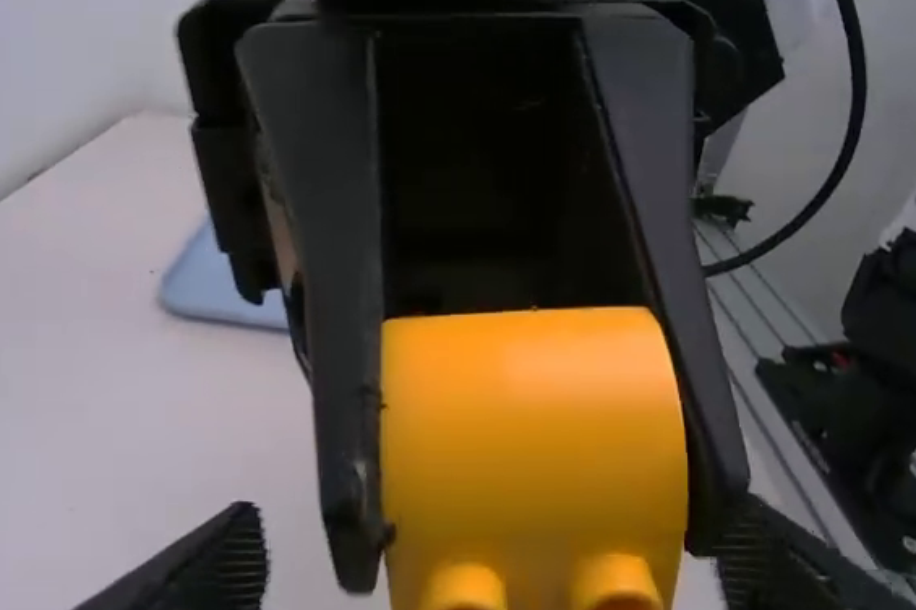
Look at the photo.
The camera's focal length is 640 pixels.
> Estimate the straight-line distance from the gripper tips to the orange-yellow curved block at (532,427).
3.8 cm
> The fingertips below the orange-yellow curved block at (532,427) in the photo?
yes
